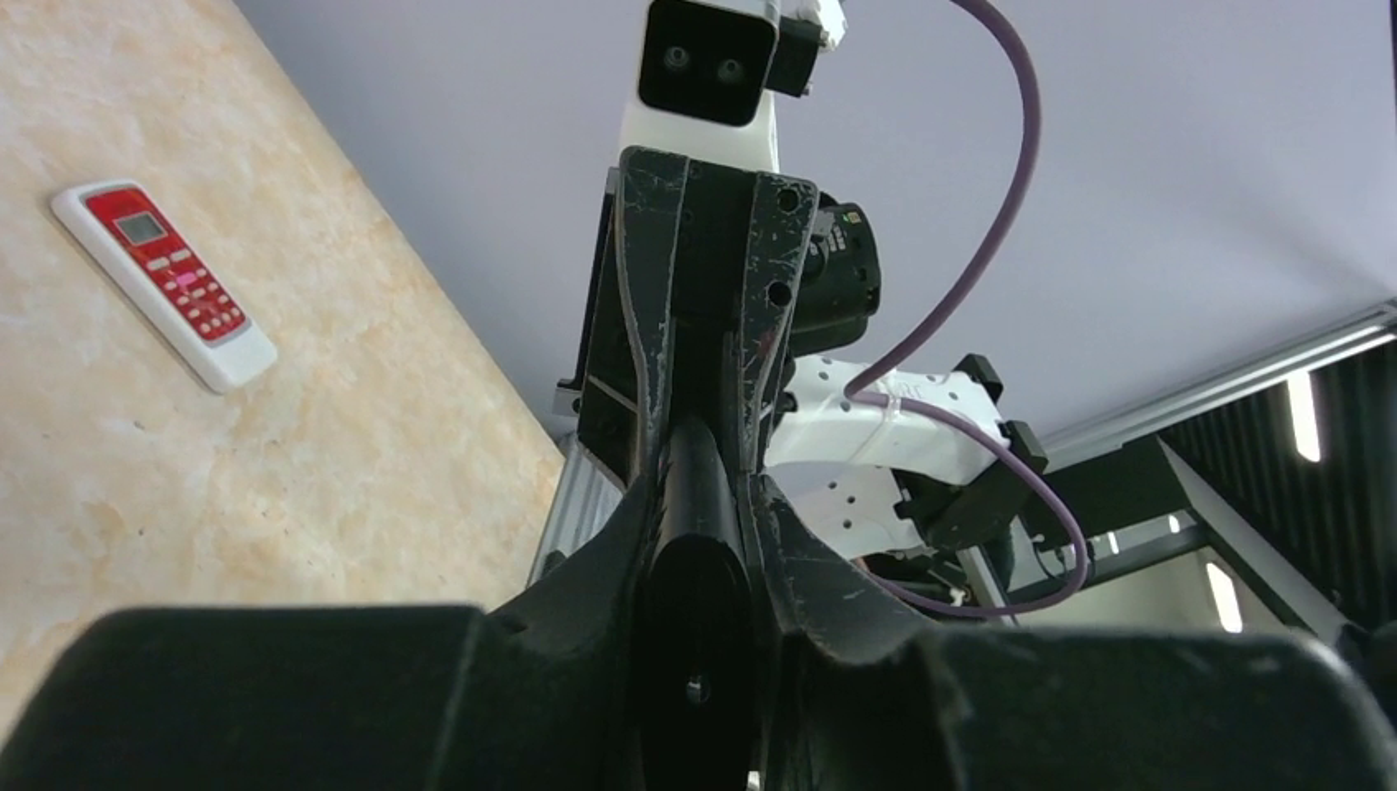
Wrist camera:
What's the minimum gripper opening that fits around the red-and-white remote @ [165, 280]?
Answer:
About 50 mm
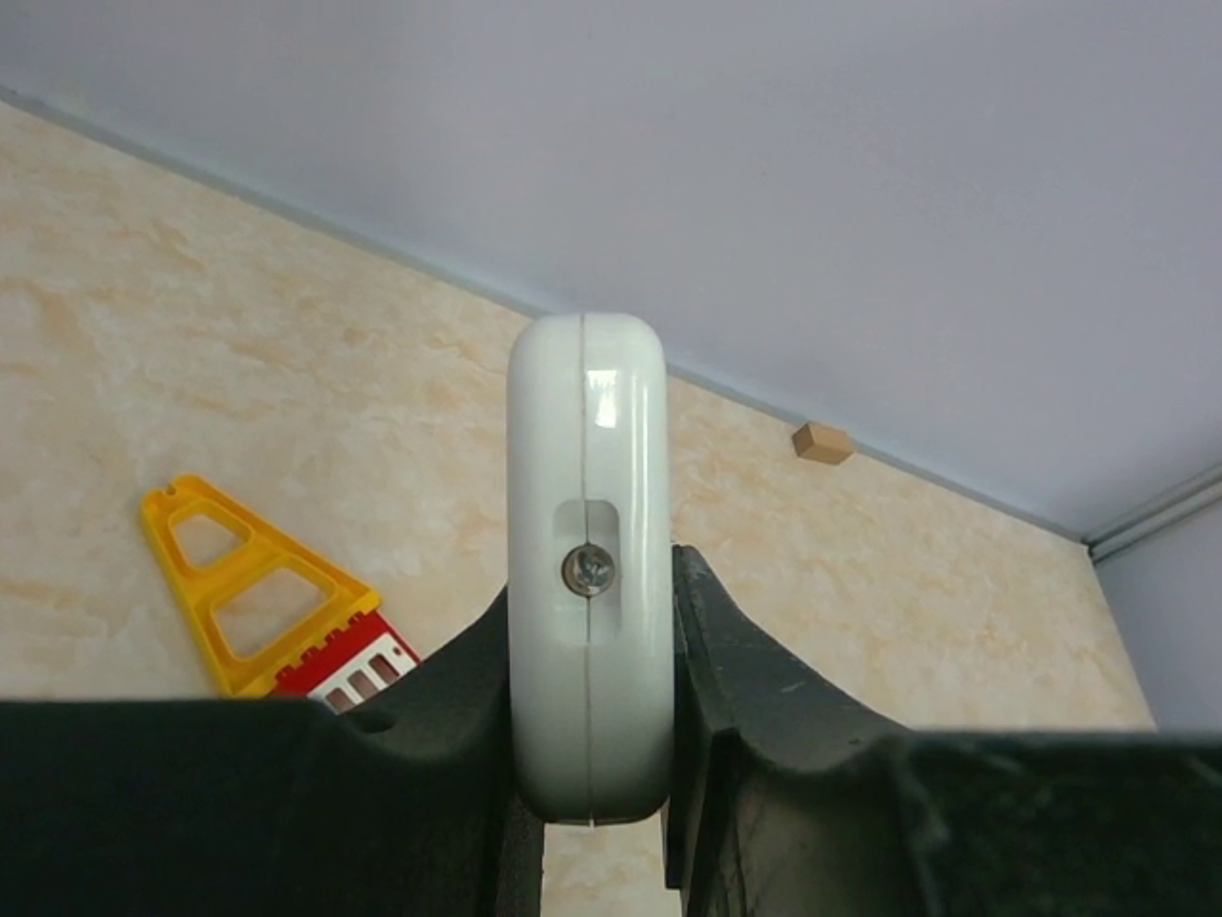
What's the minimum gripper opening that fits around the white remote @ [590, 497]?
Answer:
About 17 mm
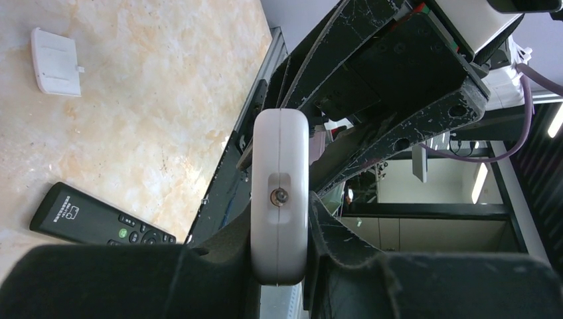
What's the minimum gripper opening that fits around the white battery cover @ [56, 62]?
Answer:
About 35 mm
